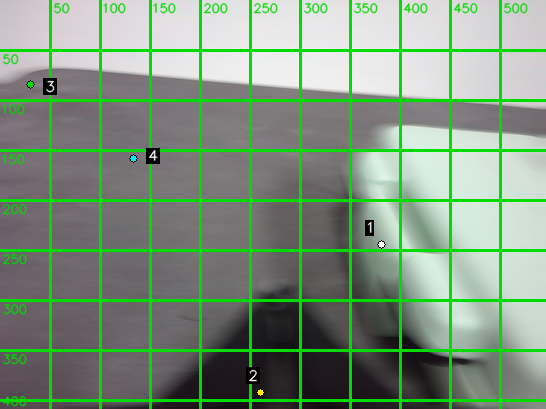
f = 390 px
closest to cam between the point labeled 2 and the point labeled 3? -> the point labeled 2
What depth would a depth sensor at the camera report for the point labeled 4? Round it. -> ~42 centimetres
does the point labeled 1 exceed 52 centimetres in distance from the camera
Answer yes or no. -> no
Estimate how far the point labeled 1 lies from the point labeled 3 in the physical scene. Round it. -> ~59 centimetres
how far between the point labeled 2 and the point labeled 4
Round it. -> ~38 centimetres
